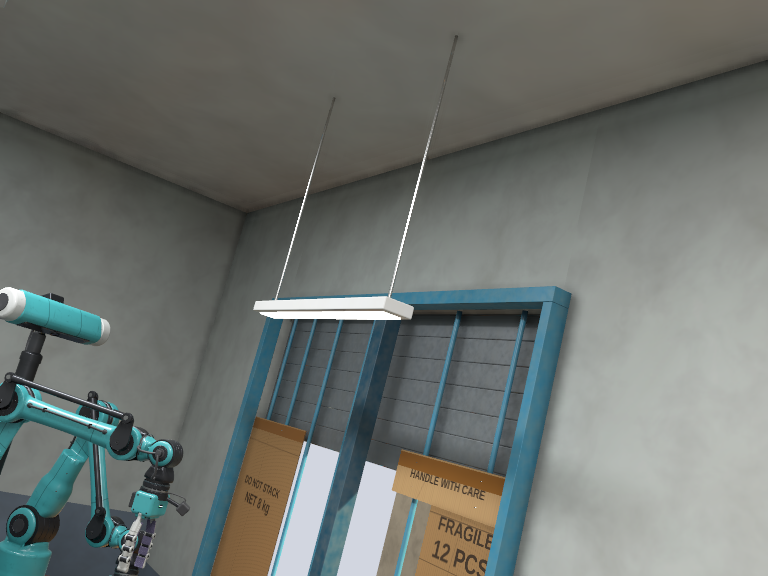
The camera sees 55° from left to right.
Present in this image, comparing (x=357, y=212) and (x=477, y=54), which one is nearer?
(x=477, y=54)

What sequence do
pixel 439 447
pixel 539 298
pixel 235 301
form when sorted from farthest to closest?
pixel 235 301
pixel 439 447
pixel 539 298

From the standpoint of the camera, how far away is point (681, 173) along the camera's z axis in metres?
1.642

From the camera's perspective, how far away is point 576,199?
1.890m

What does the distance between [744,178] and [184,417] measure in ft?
9.629

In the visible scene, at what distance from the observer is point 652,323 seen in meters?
1.577

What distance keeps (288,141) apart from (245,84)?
0.415 metres

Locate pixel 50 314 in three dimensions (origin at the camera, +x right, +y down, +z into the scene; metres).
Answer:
(-0.915, 0.073, 2.013)

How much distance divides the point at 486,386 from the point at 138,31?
4.741ft

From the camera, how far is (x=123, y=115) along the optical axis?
2.912 metres

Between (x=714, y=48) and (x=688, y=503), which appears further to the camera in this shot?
(x=714, y=48)

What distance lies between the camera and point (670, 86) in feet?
5.715

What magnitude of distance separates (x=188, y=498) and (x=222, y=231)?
1349 mm

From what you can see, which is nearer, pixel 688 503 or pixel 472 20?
pixel 688 503

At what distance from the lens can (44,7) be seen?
216.9 cm

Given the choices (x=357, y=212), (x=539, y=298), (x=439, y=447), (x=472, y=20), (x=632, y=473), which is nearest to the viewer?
(x=632, y=473)

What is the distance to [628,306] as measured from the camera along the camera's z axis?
1644 millimetres

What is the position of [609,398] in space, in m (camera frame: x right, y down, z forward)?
(0.493, 0.242, 1.606)

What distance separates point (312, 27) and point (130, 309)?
6.963ft

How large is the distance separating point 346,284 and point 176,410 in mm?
1431

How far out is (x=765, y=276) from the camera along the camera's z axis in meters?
1.400

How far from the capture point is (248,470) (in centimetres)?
293.0

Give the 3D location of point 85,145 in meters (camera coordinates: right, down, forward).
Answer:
(-1.404, -0.670, 3.451)
